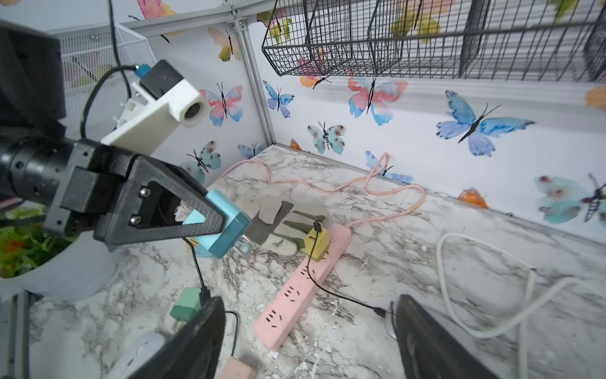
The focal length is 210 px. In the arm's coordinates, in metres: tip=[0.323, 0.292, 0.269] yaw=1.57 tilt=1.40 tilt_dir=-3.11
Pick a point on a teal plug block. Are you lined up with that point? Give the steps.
Teal plug block: pixel (231, 226)
Spot straight below the gripper: below the image
Offset right in the image ≈ -0.064 m
Offset up in the image ≈ 0.073 m
Image right, in the arm's axes = (cos(yaw), sin(yaw)) = (cos(1.57), sin(1.57)) = (0.001, 1.000)
Image up, in the arm's axes = (-sin(yaw), cos(yaw)) = (-1.000, 0.001)
Move = offset right · image right + offset up · image up = -0.064 · (0.001, 1.000) + 0.073 · (-1.000, 0.001) = (-0.073, -0.064) m
New position = tip + move = (0.323, 0.292) + (-0.073, -0.064) = (0.250, 0.228) m
Distance to move = √((-0.073)² + (-0.064)²) = 0.097 m
Lined up (within 0.02 m)? 0.097 ≥ 0.02, so no
